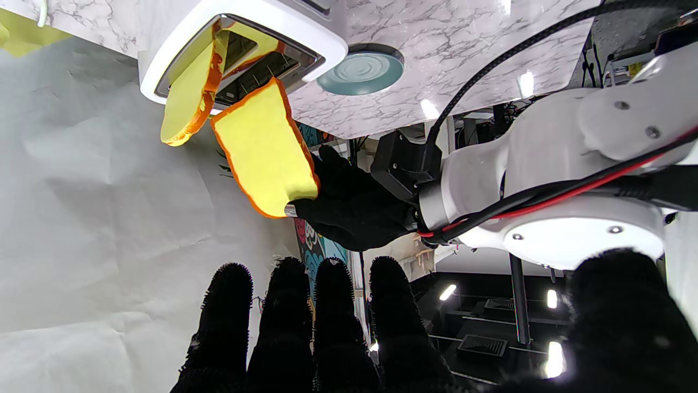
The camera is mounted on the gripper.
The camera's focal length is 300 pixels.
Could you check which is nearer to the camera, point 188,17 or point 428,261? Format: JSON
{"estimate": "point 188,17"}
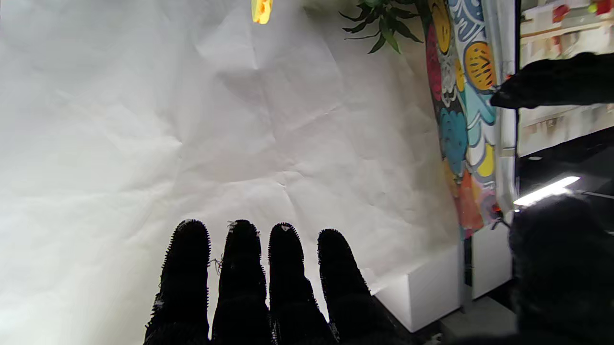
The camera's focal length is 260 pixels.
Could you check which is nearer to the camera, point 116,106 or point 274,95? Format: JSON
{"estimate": "point 116,106"}
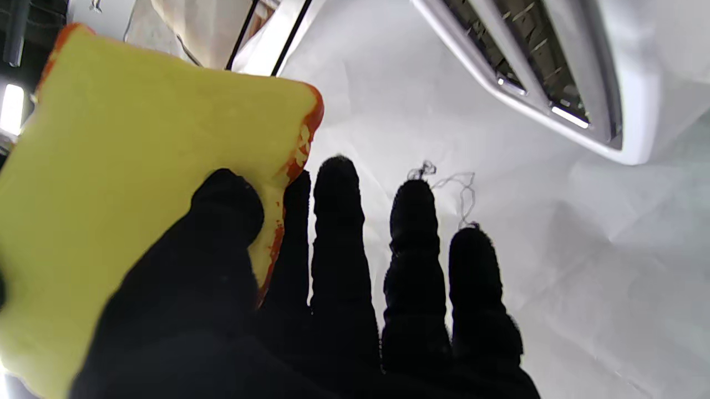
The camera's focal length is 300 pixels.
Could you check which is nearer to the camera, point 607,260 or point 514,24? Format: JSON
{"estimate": "point 514,24"}
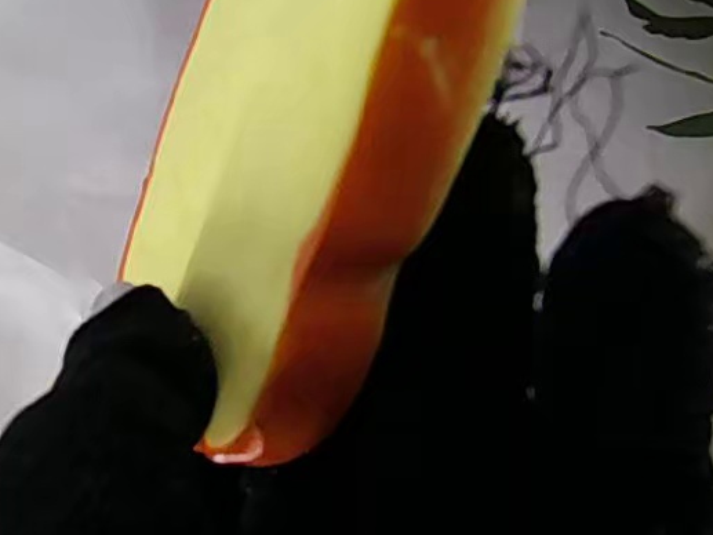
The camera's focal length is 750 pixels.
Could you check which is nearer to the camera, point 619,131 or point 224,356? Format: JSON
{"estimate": "point 224,356"}
